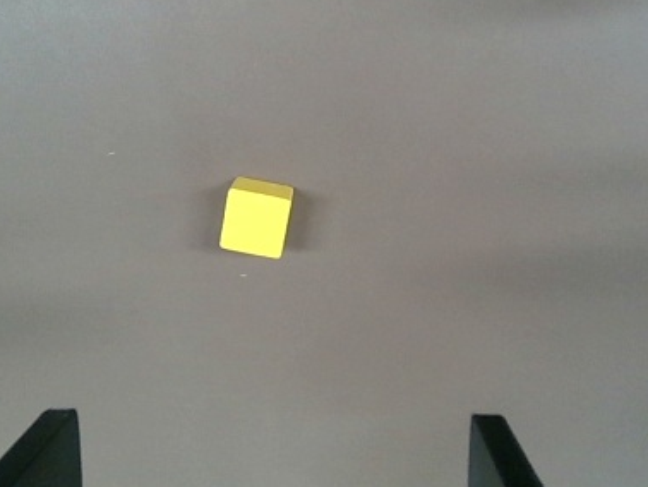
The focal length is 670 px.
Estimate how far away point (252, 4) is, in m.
0.528
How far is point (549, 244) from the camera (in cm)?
57.2
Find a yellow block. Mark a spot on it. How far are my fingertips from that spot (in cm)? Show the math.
Where the fingertips would meet: pixel (281, 431), depth ≈ 16.4 cm
Yellow block: pixel (256, 218), depth ≈ 52.0 cm
Ahead = object depth − fingertip depth = 52.0 − 16.4 = 35.6 cm
Right of the fingertips ≈ -4.3 cm
Down from the fingertips ≈ -3.7 cm
Distance = √(ahead² + right² + down²) = √(35.6² + (-4.3)² + (-3.7)²) = 36.0 cm
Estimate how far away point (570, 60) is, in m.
0.538
